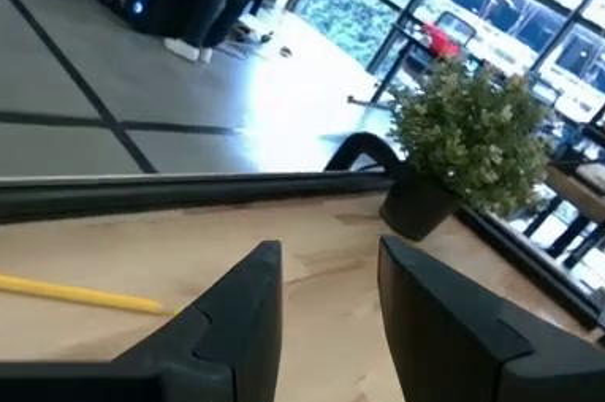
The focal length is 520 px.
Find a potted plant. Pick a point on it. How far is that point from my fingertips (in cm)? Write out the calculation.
Where the fingertips would meet: pixel (328, 262), depth ≈ 11.0 cm
Potted plant: pixel (468, 121), depth ≈ 53.7 cm
Forward = object depth − fingertip depth = 53.7 − 11.0 = 42.7 cm
Right of the fingertips ≈ 18.6 cm
Down from the fingertips ≈ -7.3 cm
Distance = √(forward² + right² + down²) = √(42.7² + 18.6² + (-7.3)²) = 47.1 cm
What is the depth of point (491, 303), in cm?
7.3
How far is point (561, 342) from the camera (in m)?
0.062
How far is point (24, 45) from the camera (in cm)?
231.8
